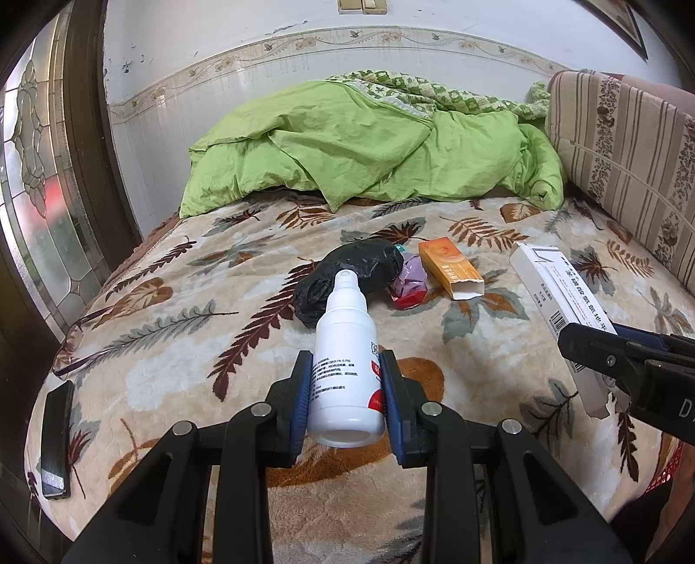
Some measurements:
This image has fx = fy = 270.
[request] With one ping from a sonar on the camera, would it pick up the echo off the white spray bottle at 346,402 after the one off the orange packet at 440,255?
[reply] no
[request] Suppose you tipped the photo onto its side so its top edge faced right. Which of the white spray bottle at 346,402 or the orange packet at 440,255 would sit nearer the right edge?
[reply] the orange packet
